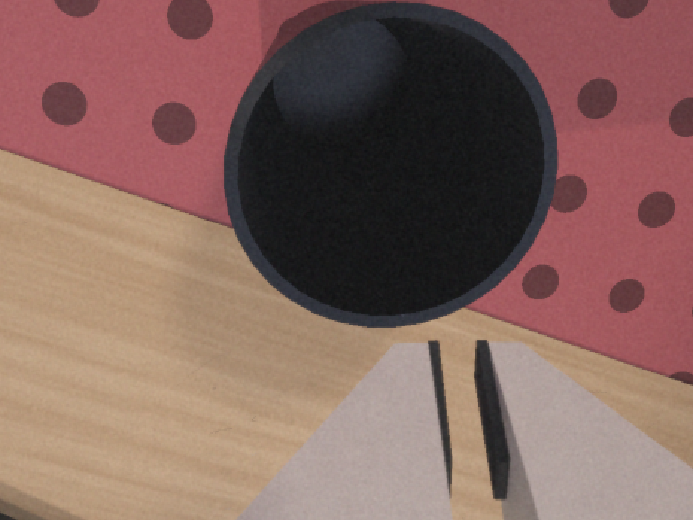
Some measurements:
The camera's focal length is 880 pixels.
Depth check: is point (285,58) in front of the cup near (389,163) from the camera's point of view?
Yep.
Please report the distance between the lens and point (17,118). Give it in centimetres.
Roughly 27.6 cm.
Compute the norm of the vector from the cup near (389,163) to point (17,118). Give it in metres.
It's about 0.119 m.
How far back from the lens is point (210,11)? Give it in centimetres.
Roughly 27.0 cm.
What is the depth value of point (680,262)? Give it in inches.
Approximately 12.7 in.
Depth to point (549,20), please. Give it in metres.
That's 0.283 m.
